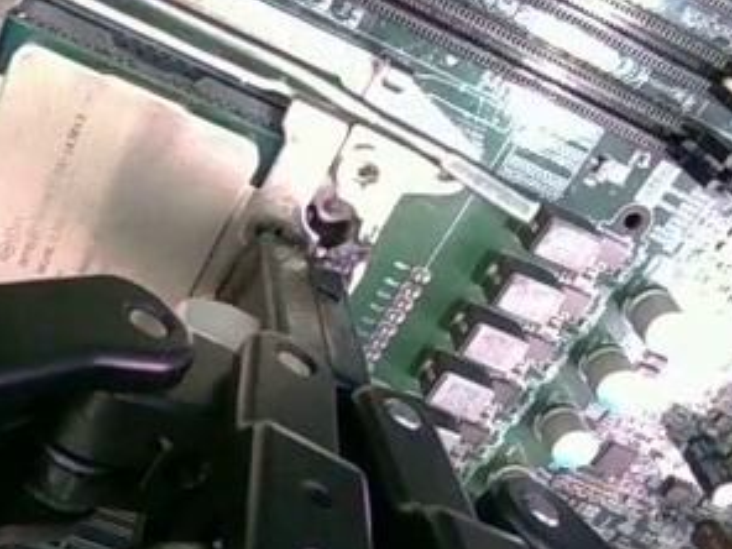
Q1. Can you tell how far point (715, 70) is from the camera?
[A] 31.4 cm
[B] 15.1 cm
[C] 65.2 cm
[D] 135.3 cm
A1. B

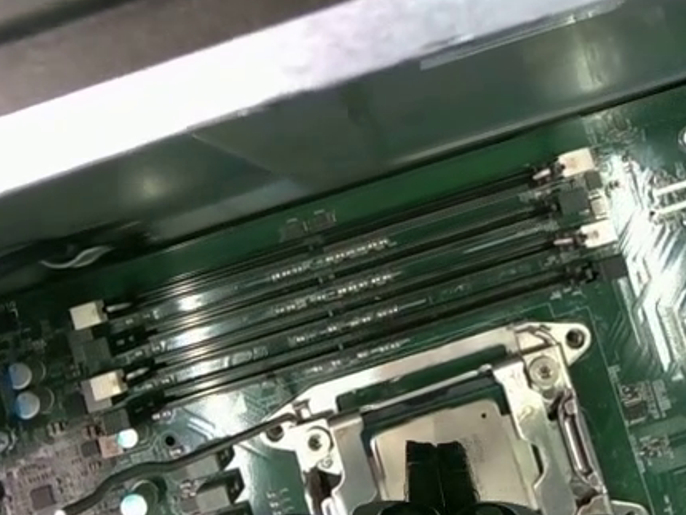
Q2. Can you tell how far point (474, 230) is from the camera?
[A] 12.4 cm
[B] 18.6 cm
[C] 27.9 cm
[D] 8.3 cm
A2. B

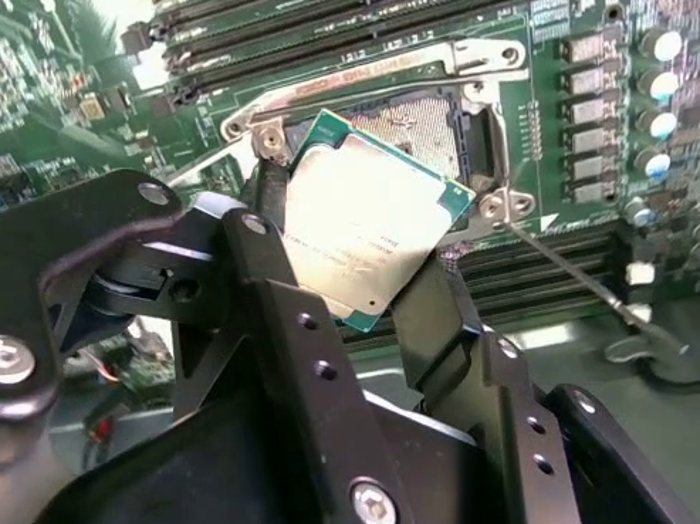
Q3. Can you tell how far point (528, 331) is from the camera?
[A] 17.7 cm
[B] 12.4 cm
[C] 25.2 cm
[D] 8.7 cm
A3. C

